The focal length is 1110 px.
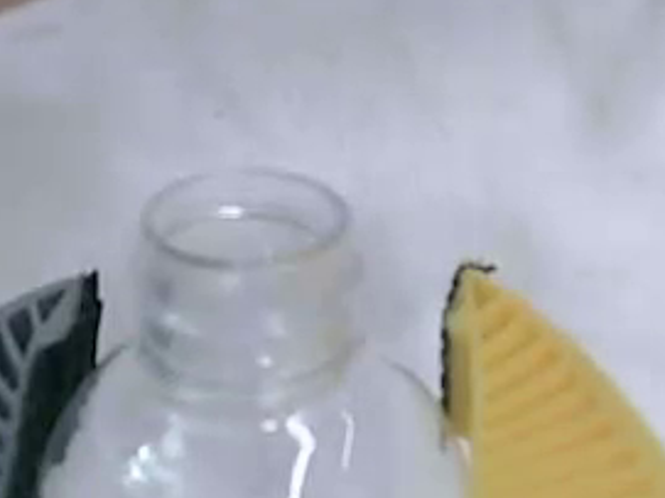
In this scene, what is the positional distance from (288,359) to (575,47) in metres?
0.053

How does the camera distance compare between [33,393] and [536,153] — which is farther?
[536,153]

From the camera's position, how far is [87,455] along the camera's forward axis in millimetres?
104

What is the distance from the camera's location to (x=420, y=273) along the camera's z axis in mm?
138

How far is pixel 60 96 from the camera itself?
132mm

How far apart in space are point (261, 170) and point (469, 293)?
29 millimetres

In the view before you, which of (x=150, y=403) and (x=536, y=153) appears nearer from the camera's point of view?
(x=150, y=403)

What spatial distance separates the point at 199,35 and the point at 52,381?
45 mm

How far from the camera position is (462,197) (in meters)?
0.136

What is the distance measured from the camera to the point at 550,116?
13.3 cm

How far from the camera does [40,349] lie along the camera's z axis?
0.109m

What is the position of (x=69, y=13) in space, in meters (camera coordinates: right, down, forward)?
(-0.031, -0.028, 0.129)

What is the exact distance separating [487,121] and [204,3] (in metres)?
0.036

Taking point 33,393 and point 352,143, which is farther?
point 352,143

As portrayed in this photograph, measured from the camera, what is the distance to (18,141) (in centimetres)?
13.3

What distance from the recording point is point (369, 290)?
139 mm

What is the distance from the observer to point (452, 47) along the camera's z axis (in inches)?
5.15

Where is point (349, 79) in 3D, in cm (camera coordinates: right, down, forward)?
(0.2, -2.0, 13.2)

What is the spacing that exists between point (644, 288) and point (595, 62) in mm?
28

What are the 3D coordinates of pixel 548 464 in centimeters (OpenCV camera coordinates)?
(1.9, 1.9, 10.2)

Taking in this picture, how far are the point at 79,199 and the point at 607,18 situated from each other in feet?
0.218
